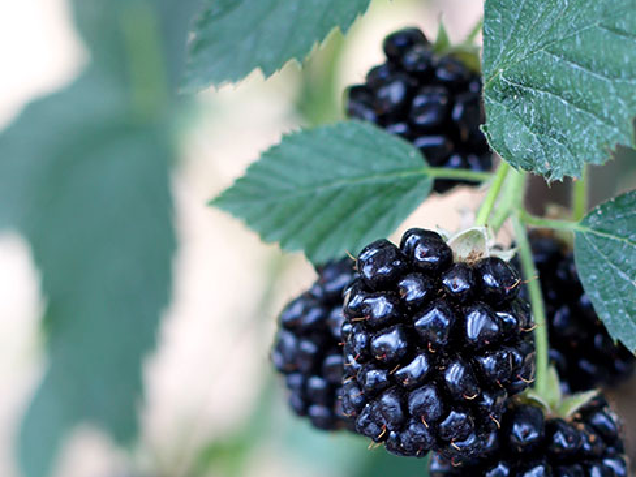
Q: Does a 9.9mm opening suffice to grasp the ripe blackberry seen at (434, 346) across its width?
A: No.
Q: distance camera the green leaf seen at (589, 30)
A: 162mm.
